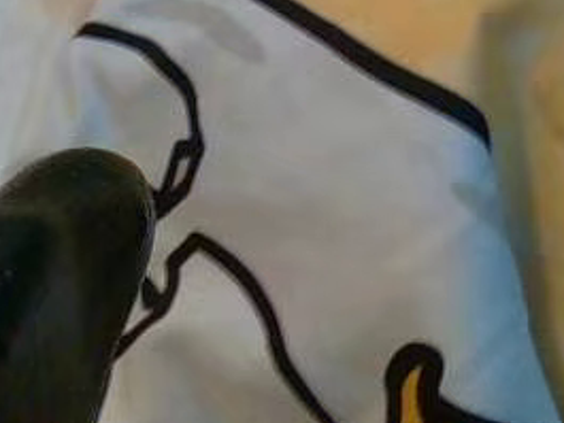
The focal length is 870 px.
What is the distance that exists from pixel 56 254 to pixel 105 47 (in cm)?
22.5

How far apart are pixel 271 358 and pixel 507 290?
6.9cm

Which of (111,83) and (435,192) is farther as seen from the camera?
(111,83)

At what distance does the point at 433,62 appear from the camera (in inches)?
8.10

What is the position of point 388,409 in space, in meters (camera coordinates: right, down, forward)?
(0.025, 0.046, 0.208)

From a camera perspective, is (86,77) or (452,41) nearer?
(452,41)

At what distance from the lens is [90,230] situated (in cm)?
8.8

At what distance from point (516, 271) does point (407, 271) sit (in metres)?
0.026

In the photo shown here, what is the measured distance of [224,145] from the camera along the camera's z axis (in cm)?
25.0

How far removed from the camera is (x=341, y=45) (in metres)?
0.222

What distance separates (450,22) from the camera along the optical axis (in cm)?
20.9

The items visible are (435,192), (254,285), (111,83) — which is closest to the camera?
(435,192)

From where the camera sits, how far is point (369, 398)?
21.3 cm

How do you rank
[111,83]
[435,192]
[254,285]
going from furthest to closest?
1. [111,83]
2. [254,285]
3. [435,192]

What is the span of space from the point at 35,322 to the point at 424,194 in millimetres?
142

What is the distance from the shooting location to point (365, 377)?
212mm

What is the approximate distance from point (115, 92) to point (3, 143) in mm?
65

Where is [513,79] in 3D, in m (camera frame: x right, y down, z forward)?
(0.058, -0.033, 0.211)

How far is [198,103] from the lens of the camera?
0.260m

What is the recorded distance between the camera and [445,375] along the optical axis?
0.195 m

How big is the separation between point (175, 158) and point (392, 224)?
3.38 inches

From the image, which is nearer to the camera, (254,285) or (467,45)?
(467,45)

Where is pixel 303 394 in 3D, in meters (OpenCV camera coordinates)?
(0.005, 0.047, 0.230)
